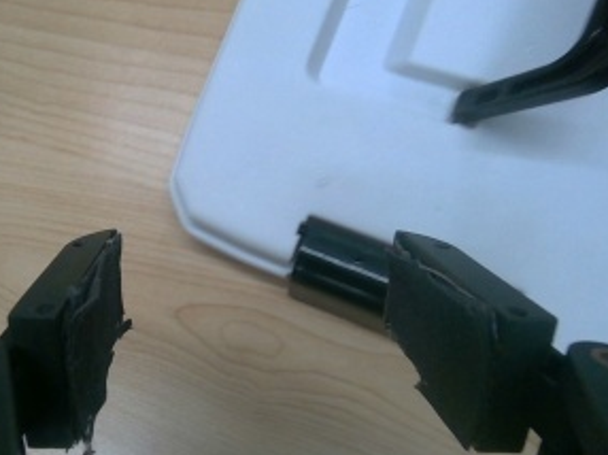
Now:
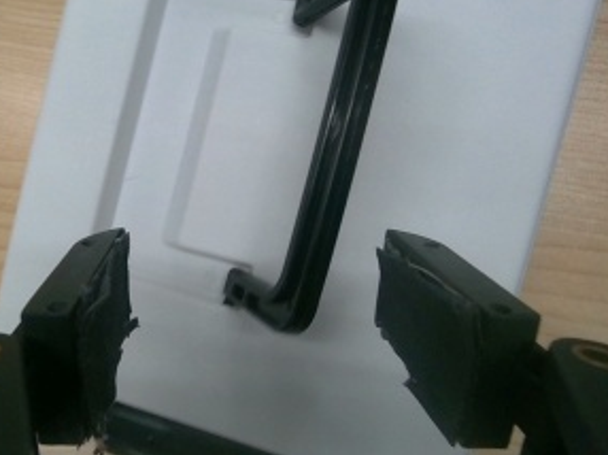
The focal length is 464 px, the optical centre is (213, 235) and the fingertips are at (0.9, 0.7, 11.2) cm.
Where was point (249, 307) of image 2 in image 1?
[505, 104]
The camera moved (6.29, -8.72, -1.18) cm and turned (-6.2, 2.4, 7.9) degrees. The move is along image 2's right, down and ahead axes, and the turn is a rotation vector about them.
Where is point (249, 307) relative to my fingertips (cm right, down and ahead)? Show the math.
Same point in image 1: (505, 104)
Lens distortion: small
Corrected for the turn = (505, 104) rotated by (6.2, -2.4, -7.9) degrees = (466, 13)
Shift in y = 13 - 307 = -294 px
Pixels from centre = 13 - 235 = -222 px
Depth = (focal length · move down - pixels from centre · move ahead) / shift = (464 · (-8.72) - (-222) · (-1.18)) / (-294) = (-4046.08 - 261.96) / (-294) = -4308.04 / (-294) = 14.7 cm
Right of the camera = (x - centre x) · depth / focal length = (249 - 213) · 14.7 / 464 = 1.1 cm
Down from the camera = (y - centre y) · depth / focal length = (307 - 235) · 14.7 / 464 = 2.3 cm
Offset = (right, down, depth) - fingertips = (1.1, 2.3, 14.7) - (0.9, 0.7, 11.2) = (0.2, 1.6, 3.5) cm
Between the fingers? no
